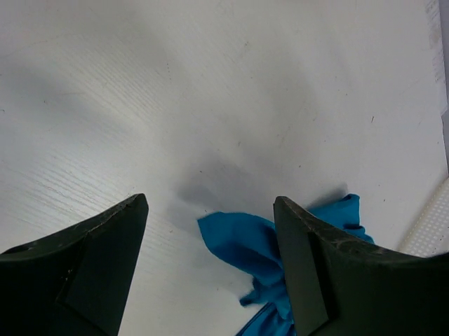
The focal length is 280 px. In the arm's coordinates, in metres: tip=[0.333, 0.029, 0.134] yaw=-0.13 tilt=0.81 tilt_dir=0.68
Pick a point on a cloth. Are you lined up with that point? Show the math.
Cloth: pixel (231, 239)
Where the gripper would land if lowered straight down: (136, 154)
Offset right in the image: about 0.095 m
Offset up in the image: about -0.115 m
Image right, in the arm's axes = (cos(yaw), sin(yaw)) = (cos(-0.13), sin(-0.13)) = (0.992, -0.130)
Image up, in the arm's axes = (-sin(yaw), cos(yaw)) = (0.130, 0.992)
Move = offset right * image right + offset up * image up = 0.095 * (0.992, -0.130) + (-0.115) * (0.130, 0.992) = (0.079, -0.126) m
Target = tip + move = (0.333, 0.029) + (0.079, -0.126) = (0.412, -0.097) m
Distance to move = sqrt(0.079^2 + (-0.126)^2) = 0.149 m
Lined up (within 0.02 m)? 0.149 >= 0.02, so no
